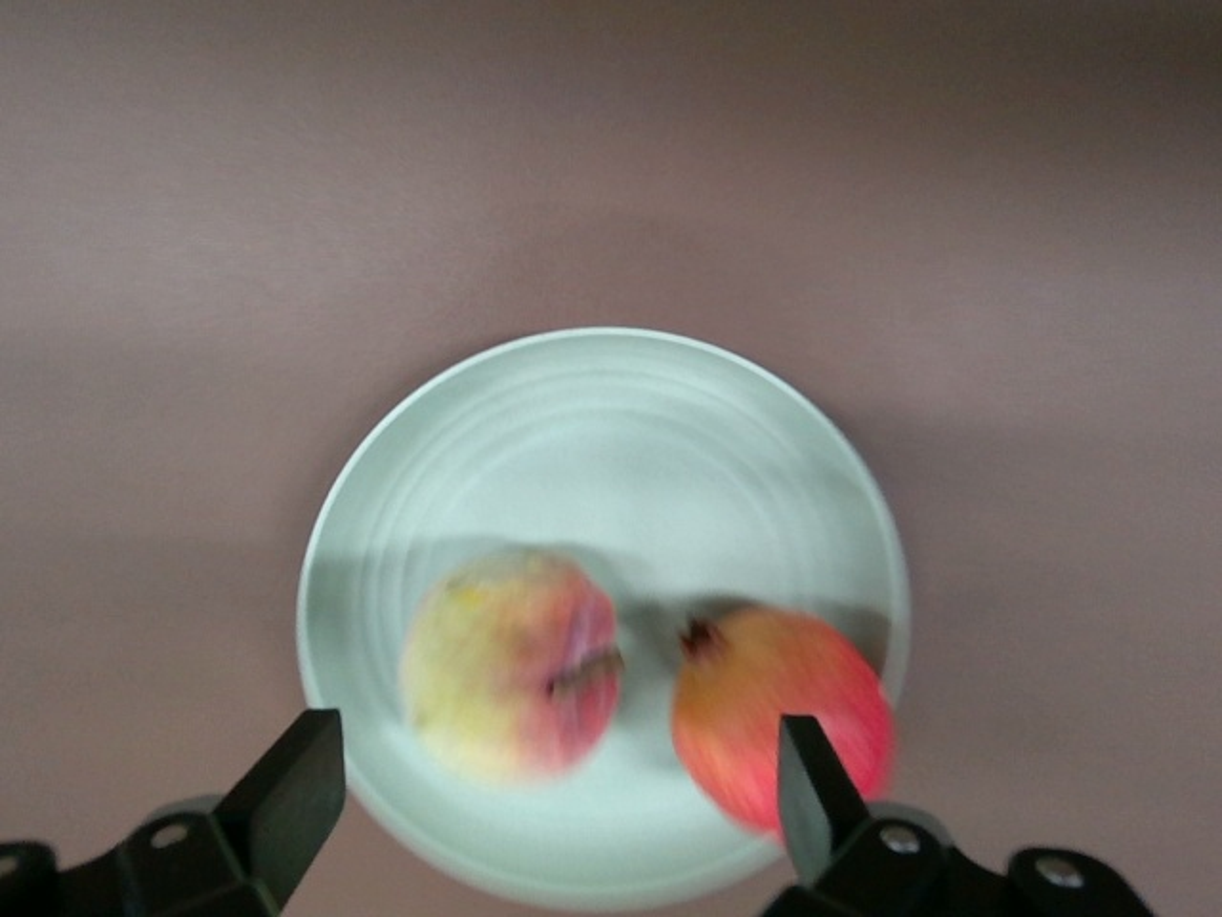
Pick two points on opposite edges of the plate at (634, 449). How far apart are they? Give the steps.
Real size ~ 23.4 cm
Opposite edges: (418, 855), (774, 375)
Apparent size = sqrt((774 - 418)**2 + (855 - 375)**2) = 598 px
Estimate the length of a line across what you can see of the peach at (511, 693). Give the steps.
Real size ~ 8.6 cm
Opposite edges: (511, 549), (511, 782)
Apparent size = 782 - 549 = 233 px
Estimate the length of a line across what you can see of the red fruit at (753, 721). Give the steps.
Real size ~ 7.5 cm
Opposite edges: (677, 754), (872, 671)
Apparent size = sqrt((872 - 677)**2 + (754 - 671)**2) = 212 px
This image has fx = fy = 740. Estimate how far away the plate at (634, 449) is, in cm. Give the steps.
Depth = focal length * real size / apparent size = 740 * 23.4 / 598 = 29.0 cm
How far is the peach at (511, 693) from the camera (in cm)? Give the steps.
Depth = focal length * real size / apparent size = 740 * 8.6 / 233 = 27.3 cm
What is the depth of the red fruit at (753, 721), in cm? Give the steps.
Depth = focal length * real size / apparent size = 740 * 7.5 / 212 = 26.2 cm
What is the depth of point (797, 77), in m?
0.28
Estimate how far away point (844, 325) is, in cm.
29.1
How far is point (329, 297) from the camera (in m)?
0.28
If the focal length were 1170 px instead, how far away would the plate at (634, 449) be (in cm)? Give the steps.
Depth = focal length * real size / apparent size = 1170 * 23.4 / 598 = 45.8 cm
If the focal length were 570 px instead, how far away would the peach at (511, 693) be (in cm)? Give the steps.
Depth = focal length * real size / apparent size = 570 * 8.6 / 233 = 21.0 cm
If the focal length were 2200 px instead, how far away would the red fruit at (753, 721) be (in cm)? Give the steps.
Depth = focal length * real size / apparent size = 2200 * 7.5 / 212 = 77.8 cm
